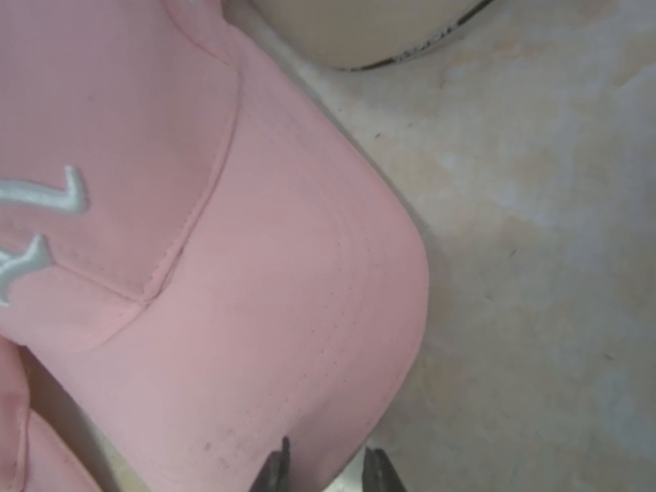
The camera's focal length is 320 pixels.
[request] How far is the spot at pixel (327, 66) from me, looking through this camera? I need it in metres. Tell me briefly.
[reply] About 0.138 metres.
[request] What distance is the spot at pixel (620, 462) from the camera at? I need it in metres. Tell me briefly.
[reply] Somewhere near 0.092 metres.
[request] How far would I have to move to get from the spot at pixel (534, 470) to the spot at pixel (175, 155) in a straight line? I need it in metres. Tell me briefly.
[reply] Estimated: 0.152 metres.
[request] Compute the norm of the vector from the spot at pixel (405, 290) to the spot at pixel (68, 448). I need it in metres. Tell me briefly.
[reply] Best guess: 0.179 metres.
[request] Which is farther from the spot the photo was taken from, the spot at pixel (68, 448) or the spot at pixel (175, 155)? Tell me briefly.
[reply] That's the spot at pixel (68, 448).
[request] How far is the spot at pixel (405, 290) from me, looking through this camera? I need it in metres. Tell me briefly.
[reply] About 0.117 metres.
